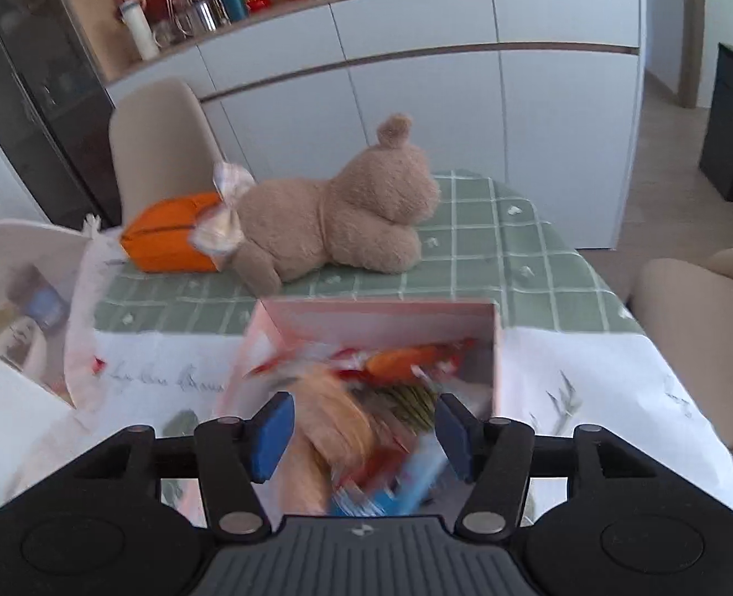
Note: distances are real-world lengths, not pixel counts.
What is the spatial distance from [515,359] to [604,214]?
4.018ft

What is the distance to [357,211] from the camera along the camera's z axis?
0.386 meters

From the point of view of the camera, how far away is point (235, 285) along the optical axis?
466 mm

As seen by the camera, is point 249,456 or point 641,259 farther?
point 641,259

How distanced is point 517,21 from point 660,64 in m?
2.365

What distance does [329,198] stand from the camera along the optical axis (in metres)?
0.395

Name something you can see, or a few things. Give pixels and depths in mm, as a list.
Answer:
- plush bear [341,214]: 387 mm
- green checked tablecloth [474,253]: 419 mm
- orange pouch [170,233]: 464 mm

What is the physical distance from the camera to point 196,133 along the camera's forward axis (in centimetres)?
110.0

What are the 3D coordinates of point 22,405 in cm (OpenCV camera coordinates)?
(-39.5, 12.2, 33.7)

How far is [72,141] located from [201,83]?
736 millimetres

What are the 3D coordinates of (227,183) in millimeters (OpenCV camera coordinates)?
(-147, -122, 408)

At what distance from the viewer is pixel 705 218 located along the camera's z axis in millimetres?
1334

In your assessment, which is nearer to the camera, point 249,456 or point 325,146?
point 249,456

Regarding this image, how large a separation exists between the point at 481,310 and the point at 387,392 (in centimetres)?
9.1

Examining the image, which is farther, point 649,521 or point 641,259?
point 641,259

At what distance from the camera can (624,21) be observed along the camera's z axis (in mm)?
748

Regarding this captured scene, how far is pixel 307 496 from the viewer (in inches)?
8.74

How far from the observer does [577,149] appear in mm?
1093
